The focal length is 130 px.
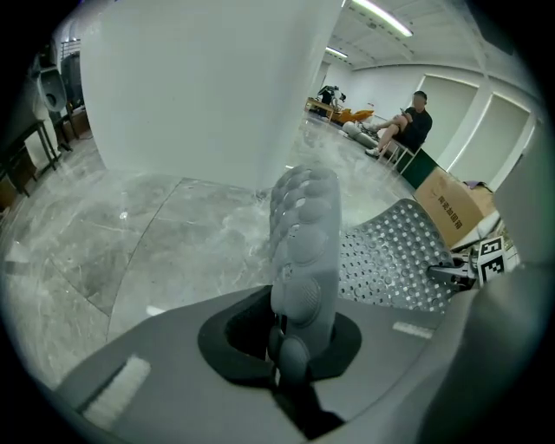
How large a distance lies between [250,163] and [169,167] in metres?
0.257

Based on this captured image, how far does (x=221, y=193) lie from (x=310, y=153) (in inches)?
24.59

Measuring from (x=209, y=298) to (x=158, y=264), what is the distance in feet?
0.399

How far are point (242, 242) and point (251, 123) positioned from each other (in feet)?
0.861

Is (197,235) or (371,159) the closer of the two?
(197,235)

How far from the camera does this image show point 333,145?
1.117 meters

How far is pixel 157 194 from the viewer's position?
0.284m

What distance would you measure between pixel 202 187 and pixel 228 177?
0.082 metres

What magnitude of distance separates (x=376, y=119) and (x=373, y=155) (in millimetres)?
2074

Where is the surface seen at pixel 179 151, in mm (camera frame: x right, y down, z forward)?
(-265, -192, 281)

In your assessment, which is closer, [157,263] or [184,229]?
[157,263]

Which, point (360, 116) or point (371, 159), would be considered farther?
point (360, 116)

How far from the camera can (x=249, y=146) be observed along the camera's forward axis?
286mm

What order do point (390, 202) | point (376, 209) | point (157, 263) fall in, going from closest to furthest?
1. point (157, 263)
2. point (376, 209)
3. point (390, 202)

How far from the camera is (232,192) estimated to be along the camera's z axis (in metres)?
0.360

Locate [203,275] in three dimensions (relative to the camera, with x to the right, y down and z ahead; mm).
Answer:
(-133, 98, 210)

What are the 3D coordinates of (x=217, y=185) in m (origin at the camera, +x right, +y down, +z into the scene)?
(-0.177, -0.109, 0.361)

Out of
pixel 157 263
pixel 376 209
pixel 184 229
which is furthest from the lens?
pixel 376 209

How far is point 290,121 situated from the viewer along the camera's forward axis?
0.860 feet

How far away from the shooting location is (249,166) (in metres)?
0.328

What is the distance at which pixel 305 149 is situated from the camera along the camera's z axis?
0.766m

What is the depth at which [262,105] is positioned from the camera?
0.216m

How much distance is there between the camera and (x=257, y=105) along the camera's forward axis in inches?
8.49
